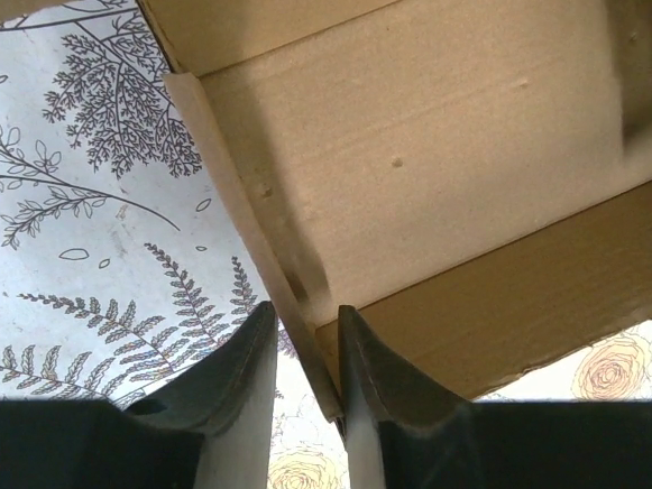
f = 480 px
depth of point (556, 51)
15.8 cm
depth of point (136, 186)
14.8 cm
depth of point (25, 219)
14.4 cm
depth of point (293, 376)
18.3 cm
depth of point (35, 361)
16.0 cm
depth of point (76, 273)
15.3 cm
